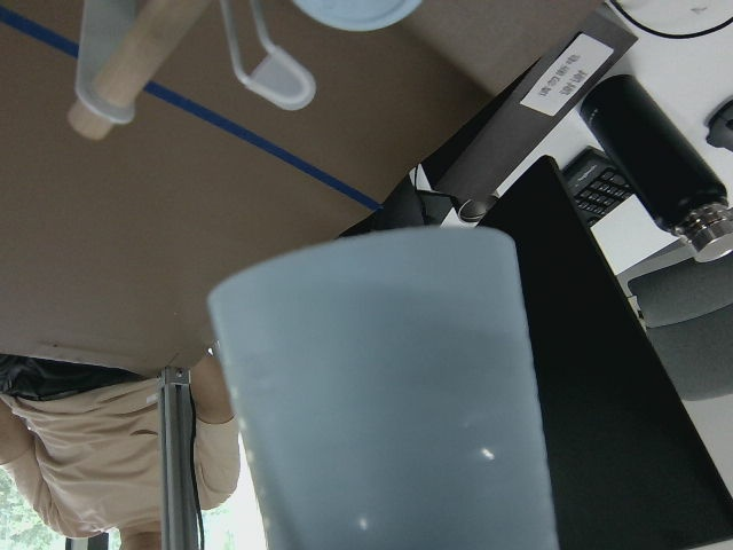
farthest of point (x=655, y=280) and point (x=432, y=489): point (x=655, y=280)
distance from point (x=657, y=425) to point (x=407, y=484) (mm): 302
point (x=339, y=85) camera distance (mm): 399
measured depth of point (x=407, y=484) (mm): 109
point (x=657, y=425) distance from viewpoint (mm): 345
